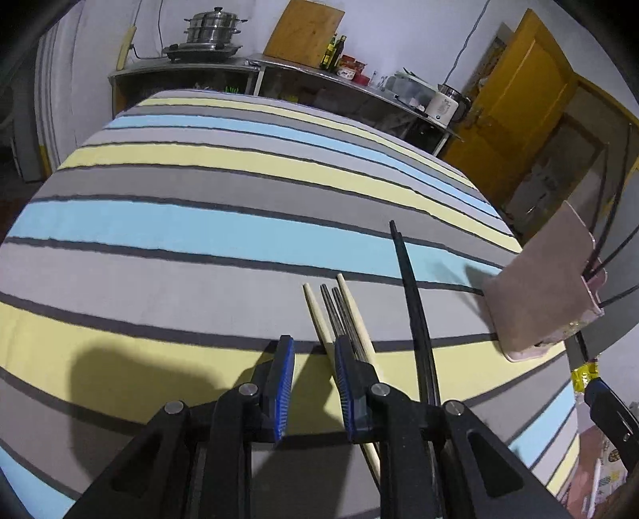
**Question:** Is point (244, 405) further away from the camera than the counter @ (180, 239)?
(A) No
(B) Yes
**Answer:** A

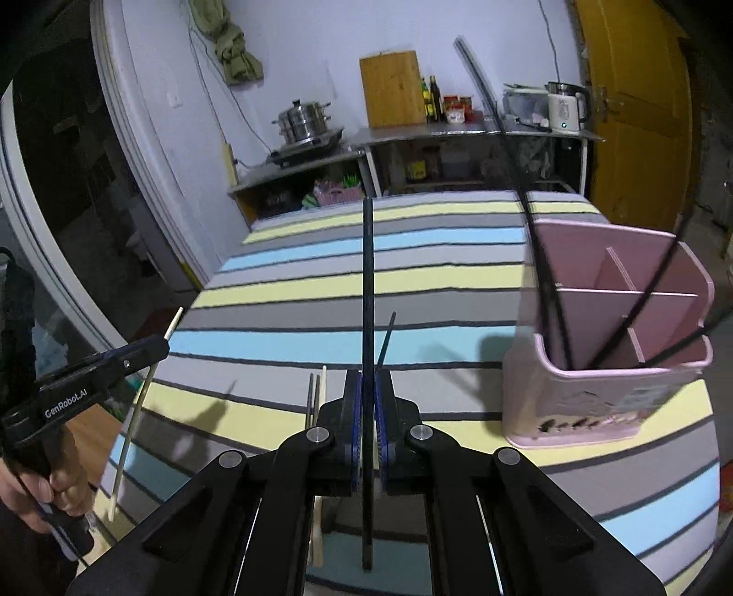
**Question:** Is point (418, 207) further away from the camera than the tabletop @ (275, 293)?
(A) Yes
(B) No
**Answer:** A

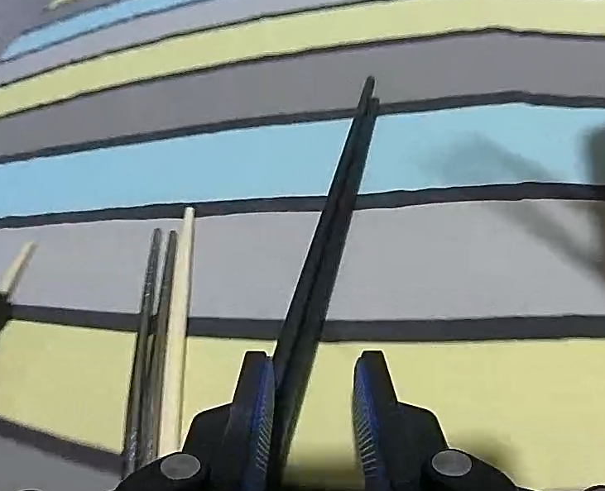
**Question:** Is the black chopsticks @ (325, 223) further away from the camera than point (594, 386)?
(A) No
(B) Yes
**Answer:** B

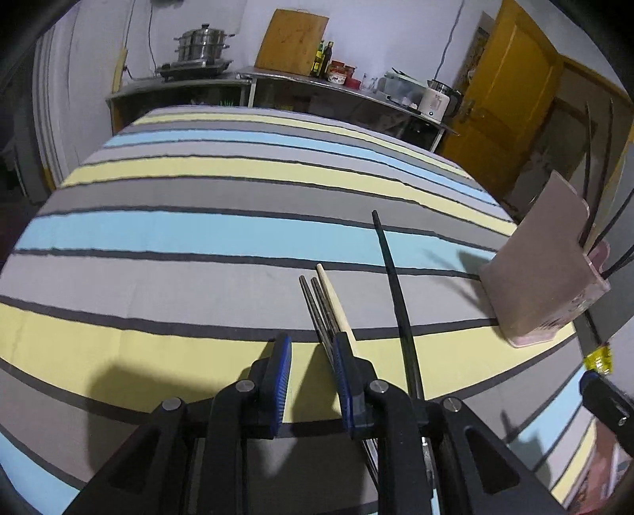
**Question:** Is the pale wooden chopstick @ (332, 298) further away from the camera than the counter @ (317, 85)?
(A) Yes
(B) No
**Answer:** B

